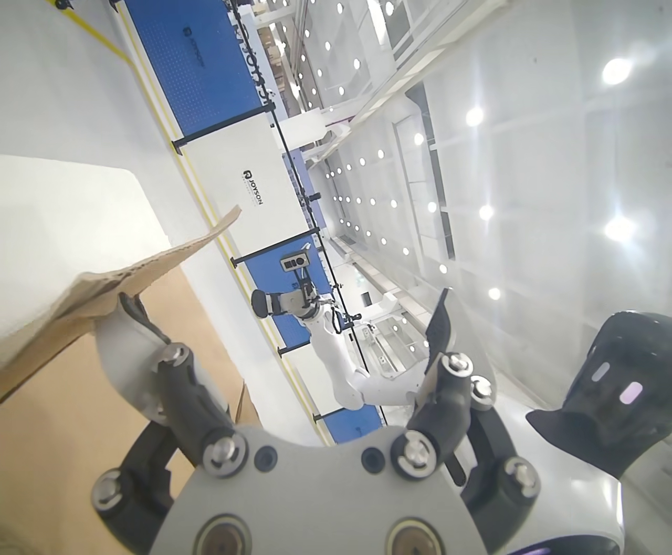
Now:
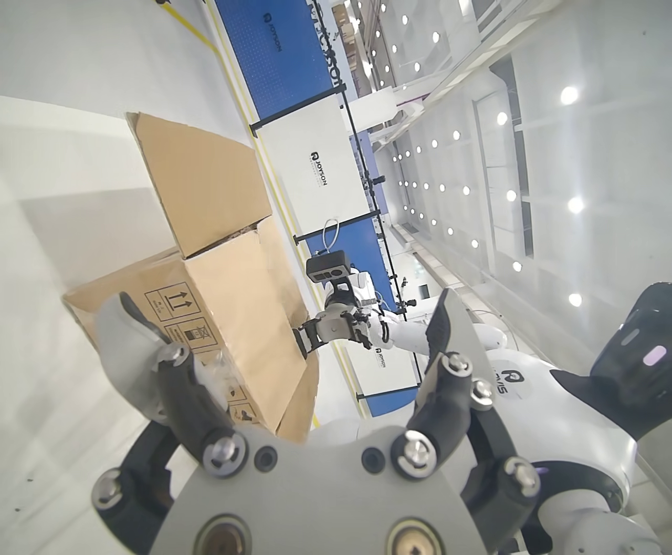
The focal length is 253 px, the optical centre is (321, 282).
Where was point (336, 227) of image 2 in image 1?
[276, 246]
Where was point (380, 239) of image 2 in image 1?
[321, 252]
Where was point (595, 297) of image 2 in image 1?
[511, 290]
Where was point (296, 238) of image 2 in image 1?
[234, 261]
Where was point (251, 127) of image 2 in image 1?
[174, 144]
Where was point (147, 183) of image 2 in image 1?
out of view
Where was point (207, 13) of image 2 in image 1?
[119, 22]
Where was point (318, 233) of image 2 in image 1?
[257, 253]
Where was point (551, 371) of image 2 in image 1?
[520, 409]
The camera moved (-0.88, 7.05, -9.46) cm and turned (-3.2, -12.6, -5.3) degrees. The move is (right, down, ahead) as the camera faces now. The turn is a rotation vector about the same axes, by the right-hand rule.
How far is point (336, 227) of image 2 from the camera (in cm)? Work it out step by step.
Match in image 1: (276, 246)
Lens distortion: small
With the camera's turn undone = (276, 246) rotated by (3.2, 12.6, 5.3) degrees = (336, 231)
Disparity in y = 231 - 227 = 4 px, too small to triangulate
Estimated depth ≈ 318.3 cm
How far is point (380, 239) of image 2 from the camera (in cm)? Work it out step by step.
Match in image 1: (321, 252)
Lens distortion: small
With the camera's turn undone = (321, 252) rotated by (3.2, 12.6, 5.3) degrees = (381, 239)
Disparity in x = 381 - 380 = 1 px, too small to triangulate
Estimated depth ≈ 321.5 cm
